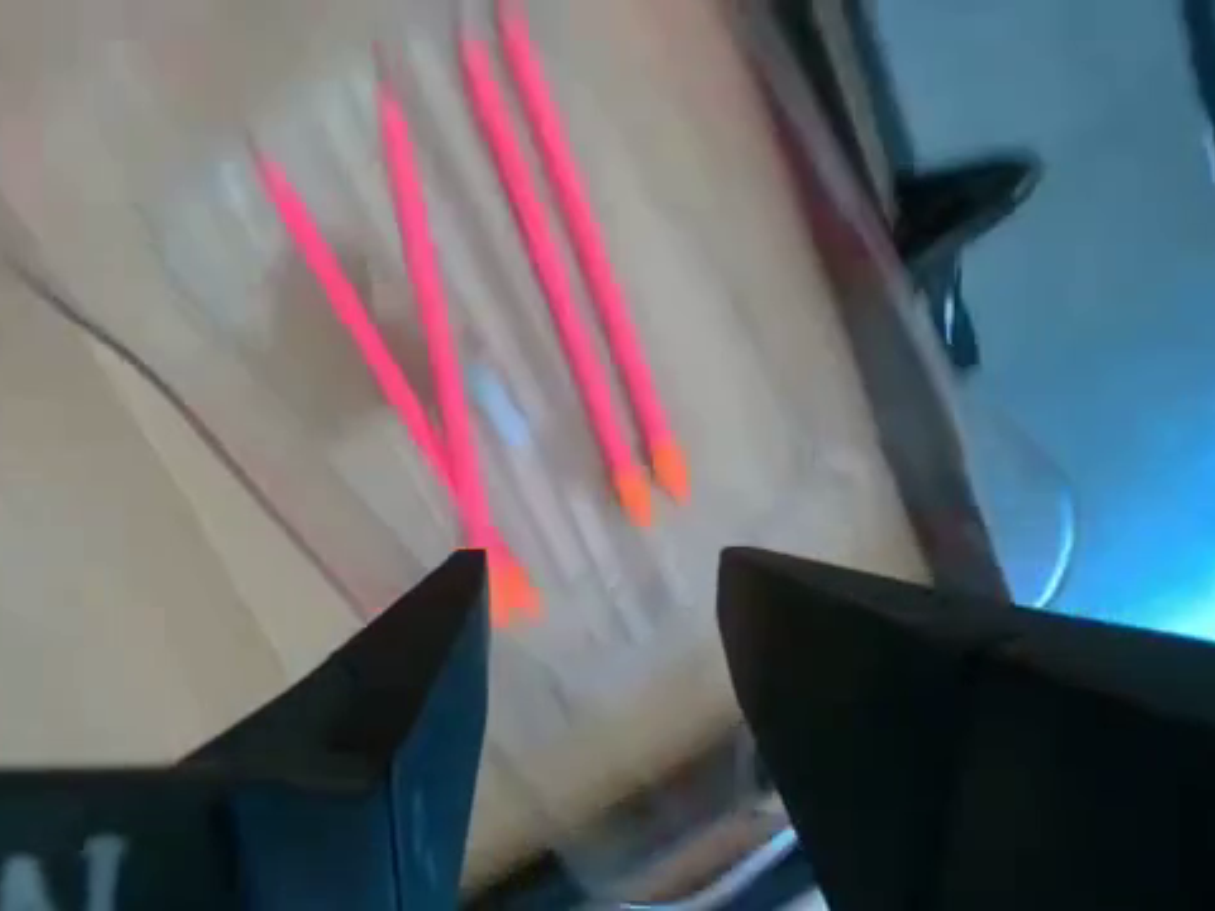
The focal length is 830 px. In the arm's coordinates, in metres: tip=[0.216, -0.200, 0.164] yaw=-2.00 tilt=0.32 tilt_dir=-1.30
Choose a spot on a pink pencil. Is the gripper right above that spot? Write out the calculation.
Pink pencil: pixel (532, 84)
Going straight down, the gripper lands at: (435, 427)
Error right in the image ≈ 0.032 m
Error up in the image ≈ 0.112 m
Image right, in the arm's axes = (cos(yaw), sin(yaw)) = (cos(-2.00), sin(-2.00)) = (-0.416, -0.909)
Image up, in the arm's axes = (-sin(yaw), cos(yaw)) = (0.909, -0.416)
Move = error right * image right + error up * image up = 0.032 * (-0.416, -0.909) + 0.112 * (0.909, -0.416) = (0.088, -0.076) m
Goal = tip + move = (0.216, -0.200) + (0.088, -0.076) = (0.304, -0.276) m
Length of the move = sqrt(0.088^2 + (-0.076)^2) = 0.116 m
Lined up (within 0.02 m)? 0.116 >= 0.02, so no
